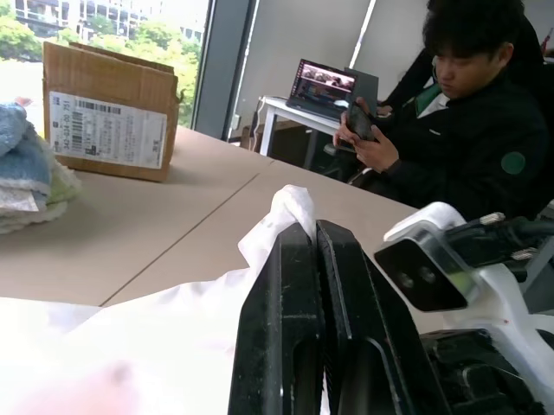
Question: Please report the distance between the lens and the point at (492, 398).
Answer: 11.4cm.

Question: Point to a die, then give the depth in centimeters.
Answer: I don't see any die in this image.

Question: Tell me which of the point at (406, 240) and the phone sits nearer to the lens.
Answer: The point at (406, 240) is in front.

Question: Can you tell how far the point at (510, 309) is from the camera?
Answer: Its depth is about 13.1cm.

